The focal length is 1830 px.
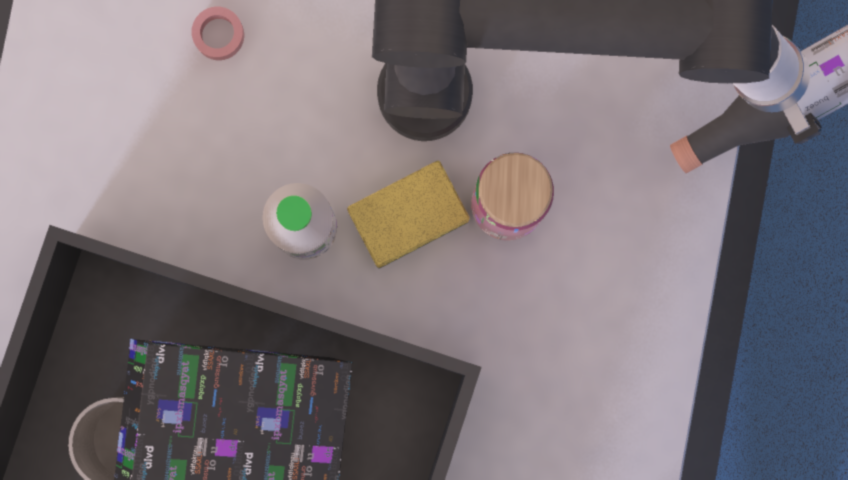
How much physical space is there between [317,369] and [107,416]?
23.3 cm

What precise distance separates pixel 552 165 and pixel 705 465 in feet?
3.010

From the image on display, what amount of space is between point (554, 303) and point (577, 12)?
453mm

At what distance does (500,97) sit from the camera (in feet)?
5.696

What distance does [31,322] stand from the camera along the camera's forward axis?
1.608 metres

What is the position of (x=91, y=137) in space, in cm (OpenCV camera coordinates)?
(-31.5, -9.7, 173.2)

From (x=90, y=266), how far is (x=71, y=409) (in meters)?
0.135

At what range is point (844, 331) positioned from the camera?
191.5cm

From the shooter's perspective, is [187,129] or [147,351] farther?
[187,129]

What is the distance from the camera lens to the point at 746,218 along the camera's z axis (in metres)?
2.547

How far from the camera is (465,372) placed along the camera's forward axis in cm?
159.8

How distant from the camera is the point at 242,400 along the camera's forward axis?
5.160 ft

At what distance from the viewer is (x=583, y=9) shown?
133.0cm

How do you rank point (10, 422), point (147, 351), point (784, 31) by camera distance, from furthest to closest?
point (784, 31)
point (10, 422)
point (147, 351)

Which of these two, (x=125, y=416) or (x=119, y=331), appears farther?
(x=119, y=331)

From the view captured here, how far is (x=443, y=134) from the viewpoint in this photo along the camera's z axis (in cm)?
170.6

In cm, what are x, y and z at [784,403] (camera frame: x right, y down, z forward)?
(42.5, 19.3, 215.3)
